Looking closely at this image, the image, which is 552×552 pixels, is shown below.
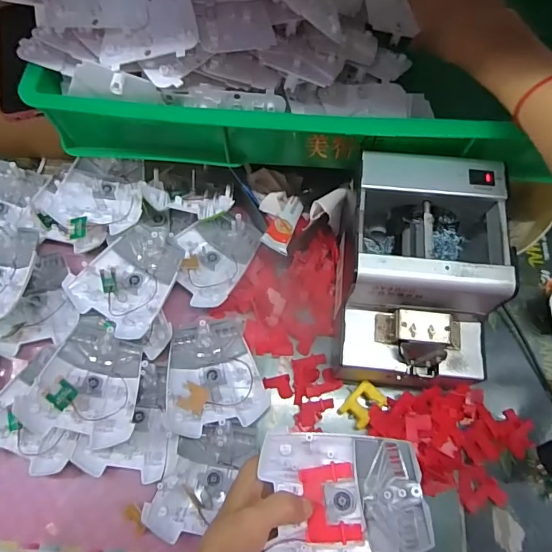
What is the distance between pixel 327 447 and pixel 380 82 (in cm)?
33.9

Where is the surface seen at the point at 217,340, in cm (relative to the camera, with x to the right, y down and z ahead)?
(-6.0, 6.7, 45.4)

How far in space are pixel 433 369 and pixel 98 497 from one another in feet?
1.096

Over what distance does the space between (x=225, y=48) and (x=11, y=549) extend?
480mm

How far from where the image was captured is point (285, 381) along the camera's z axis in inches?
17.43

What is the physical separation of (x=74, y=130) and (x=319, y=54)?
0.787 feet

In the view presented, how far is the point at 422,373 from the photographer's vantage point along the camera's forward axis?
0.387m

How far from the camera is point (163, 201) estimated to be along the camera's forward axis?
478 mm

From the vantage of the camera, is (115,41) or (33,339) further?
(33,339)

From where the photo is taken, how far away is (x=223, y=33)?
0.346 meters

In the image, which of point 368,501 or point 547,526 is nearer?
point 368,501

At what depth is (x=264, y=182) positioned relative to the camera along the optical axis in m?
0.491

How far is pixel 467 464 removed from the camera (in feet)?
1.370

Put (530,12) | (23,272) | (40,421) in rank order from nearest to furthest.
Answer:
(40,421) < (23,272) < (530,12)

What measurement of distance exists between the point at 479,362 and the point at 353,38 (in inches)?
13.18

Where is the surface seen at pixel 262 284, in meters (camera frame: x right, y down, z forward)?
(-0.015, 0.009, 0.469)

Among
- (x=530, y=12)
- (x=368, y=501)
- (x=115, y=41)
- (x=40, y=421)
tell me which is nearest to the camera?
(x=368, y=501)

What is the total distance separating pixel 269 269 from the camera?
0.475 m

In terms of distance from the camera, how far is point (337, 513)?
302mm

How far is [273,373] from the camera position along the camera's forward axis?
1.487 ft

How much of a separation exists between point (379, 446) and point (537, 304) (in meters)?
0.286

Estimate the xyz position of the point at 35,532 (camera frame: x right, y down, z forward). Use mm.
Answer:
(-222, 237, 403)

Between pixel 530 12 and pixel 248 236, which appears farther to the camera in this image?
pixel 530 12
